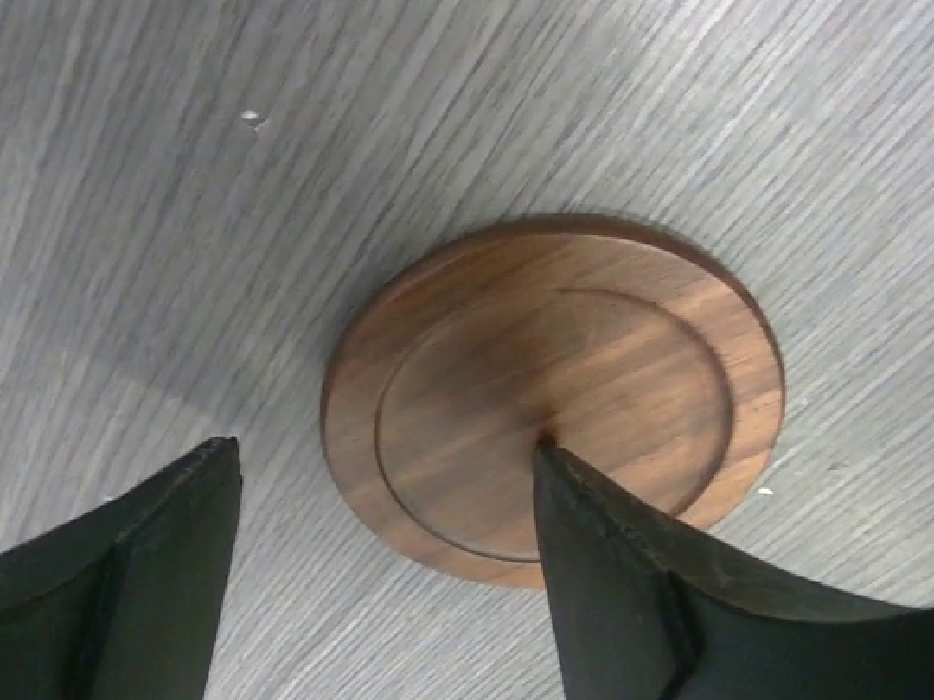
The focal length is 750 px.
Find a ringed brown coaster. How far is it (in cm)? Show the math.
Location: (568, 332)
Edges: (333, 472), (763, 318)
Span in pixels = √((763 − 333)² + (472 − 318)²) = 457 px
True span ≈ 8.7 cm
Distance = focal length × true span ÷ span in pixels = 750 × 8.7 ÷ 457 = 14.3 cm
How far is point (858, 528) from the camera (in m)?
0.169
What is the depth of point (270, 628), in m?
0.196
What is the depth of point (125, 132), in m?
0.122
